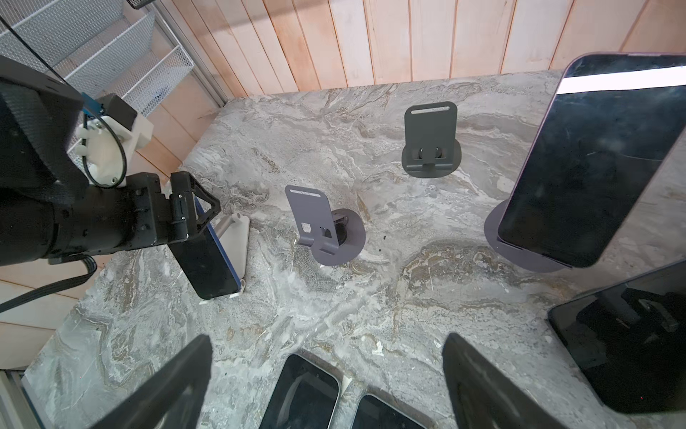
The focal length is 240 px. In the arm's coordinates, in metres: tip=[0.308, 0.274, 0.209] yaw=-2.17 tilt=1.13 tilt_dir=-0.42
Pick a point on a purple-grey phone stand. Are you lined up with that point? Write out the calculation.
Purple-grey phone stand: pixel (332, 233)
Where the gripper would land, going straight down: (391, 376)
Offset right in the picture ≈ -0.039 m
Offset up in the picture ≈ 0.130 m
Picture right, in the arm's axes = (cos(yaw), sin(yaw)) = (cos(-2.17), sin(-2.17)) = (-0.564, -0.826)
Picture up, in the arm's axes = (-sin(yaw), cos(yaw)) = (0.826, -0.564)
Move = offset right × picture right + offset up × picture up = -0.039 × (-0.564, -0.826) + 0.130 × (0.826, -0.564) = (0.129, -0.041) m
New position = tip + move = (0.308, 0.274) + (0.129, -0.041) = (0.437, 0.233) m
Distance to move = √(0.129² + (-0.041)²) = 0.135 m
Lined up (within 0.02 m)? 0.135 ≥ 0.02, so no
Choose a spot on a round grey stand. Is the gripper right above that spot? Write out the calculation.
Round grey stand: pixel (348, 251)
Where the gripper would land, going straight down: (391, 376)
Offset right in the picture ≈ -0.036 m
Offset up in the picture ≈ 0.136 m
Picture right, in the arm's axes = (cos(yaw), sin(yaw)) = (cos(-2.17), sin(-2.17)) = (-0.564, -0.826)
Picture up, in the arm's axes = (-sin(yaw), cos(yaw)) = (0.826, -0.564)
Move = offset right × picture right + offset up × picture up = -0.036 × (-0.564, -0.826) + 0.136 × (0.826, -0.564) = (0.133, -0.047) m
New position = tip + move = (0.308, 0.274) + (0.133, -0.047) = (0.441, 0.227) m
Distance to move = √(0.133² + (-0.047)²) = 0.141 m
Lined up (within 0.02 m)? 0.141 ≥ 0.02, so no
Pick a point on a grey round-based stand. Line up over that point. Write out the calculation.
Grey round-based stand: pixel (527, 260)
Where the gripper would land, going straight down: (391, 376)
Offset right in the picture ≈ 0.157 m
Offset up in the picture ≈ 0.093 m
Picture right, in the arm's axes = (cos(yaw), sin(yaw)) = (cos(-2.17), sin(-2.17)) = (-0.564, -0.826)
Picture up, in the arm's axes = (-sin(yaw), cos(yaw)) = (0.826, -0.564)
Move = offset right × picture right + offset up × picture up = 0.157 × (-0.564, -0.826) + 0.093 × (0.826, -0.564) = (-0.012, -0.182) m
New position = tip + move = (0.308, 0.274) + (-0.012, -0.182) = (0.296, 0.092) m
Distance to move = √((-0.012)² + (-0.182)²) = 0.182 m
Lined up already (within 0.02 m)? 0.182 ≥ 0.02, so no
